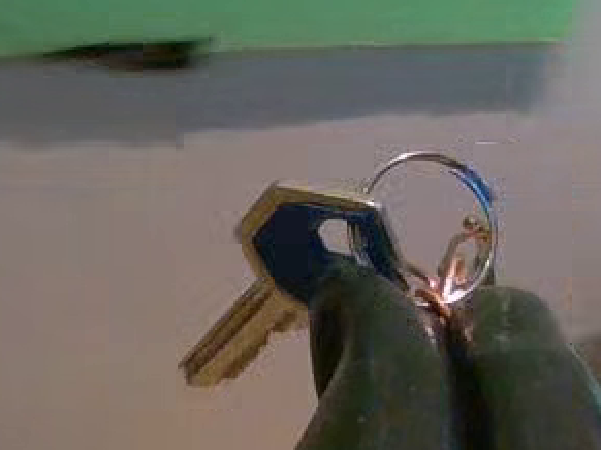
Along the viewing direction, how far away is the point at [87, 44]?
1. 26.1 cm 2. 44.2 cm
2. 44.2 cm
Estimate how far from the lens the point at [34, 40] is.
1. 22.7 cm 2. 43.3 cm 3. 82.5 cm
2. 43.3 cm
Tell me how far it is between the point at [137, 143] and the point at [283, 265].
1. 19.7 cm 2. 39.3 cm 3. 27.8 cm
2. 39.3 cm
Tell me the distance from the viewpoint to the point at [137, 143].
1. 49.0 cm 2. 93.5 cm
1. 49.0 cm
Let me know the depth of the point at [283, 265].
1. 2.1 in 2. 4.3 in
2. 4.3 in
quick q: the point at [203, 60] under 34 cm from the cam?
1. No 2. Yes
1. No
